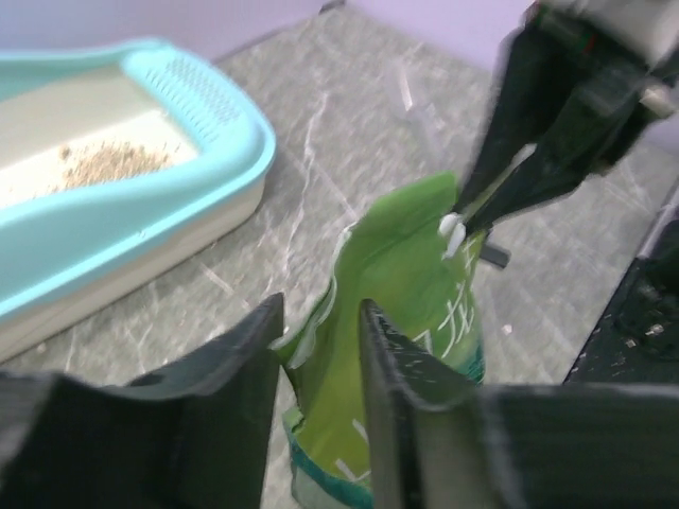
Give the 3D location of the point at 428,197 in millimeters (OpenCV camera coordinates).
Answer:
(40, -27, 186)

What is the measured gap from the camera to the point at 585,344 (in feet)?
1.48

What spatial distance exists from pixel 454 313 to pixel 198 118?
39.5 cm

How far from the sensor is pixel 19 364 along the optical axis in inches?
16.73

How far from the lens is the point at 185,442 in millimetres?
58

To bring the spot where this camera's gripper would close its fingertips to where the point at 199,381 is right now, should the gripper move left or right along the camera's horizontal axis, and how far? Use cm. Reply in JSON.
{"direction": "left", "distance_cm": 1.9}

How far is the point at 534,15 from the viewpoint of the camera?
18.5cm

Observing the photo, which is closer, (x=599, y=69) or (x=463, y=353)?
(x=599, y=69)

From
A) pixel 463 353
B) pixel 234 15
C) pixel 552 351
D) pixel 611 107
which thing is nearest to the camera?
pixel 611 107

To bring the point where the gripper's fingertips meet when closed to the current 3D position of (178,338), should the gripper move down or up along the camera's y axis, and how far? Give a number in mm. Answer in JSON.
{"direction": "down", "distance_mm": 70}

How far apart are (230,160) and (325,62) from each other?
0.40 m

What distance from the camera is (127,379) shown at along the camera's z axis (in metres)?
0.42

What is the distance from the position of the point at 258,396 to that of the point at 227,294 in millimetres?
381

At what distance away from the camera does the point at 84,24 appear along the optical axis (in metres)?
0.56

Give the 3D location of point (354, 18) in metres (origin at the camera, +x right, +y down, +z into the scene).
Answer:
(0.034, -0.484, 0.835)

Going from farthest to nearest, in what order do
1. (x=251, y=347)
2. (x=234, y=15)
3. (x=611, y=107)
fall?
1. (x=234, y=15)
2. (x=611, y=107)
3. (x=251, y=347)

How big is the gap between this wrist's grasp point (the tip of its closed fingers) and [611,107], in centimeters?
14.7

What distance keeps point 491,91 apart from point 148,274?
2.009 feet

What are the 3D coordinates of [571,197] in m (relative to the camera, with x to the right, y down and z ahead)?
(0.322, -0.082, 0.569)

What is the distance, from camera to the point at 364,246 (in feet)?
0.57

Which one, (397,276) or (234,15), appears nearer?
(397,276)

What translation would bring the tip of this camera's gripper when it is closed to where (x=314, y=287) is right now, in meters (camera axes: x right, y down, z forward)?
(-0.021, 0.018, 0.334)

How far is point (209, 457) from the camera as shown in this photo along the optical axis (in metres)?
0.07

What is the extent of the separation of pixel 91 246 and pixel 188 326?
0.421ft

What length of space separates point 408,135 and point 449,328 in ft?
1.48

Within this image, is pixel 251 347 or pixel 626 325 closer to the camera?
pixel 251 347

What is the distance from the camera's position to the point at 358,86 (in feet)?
2.31
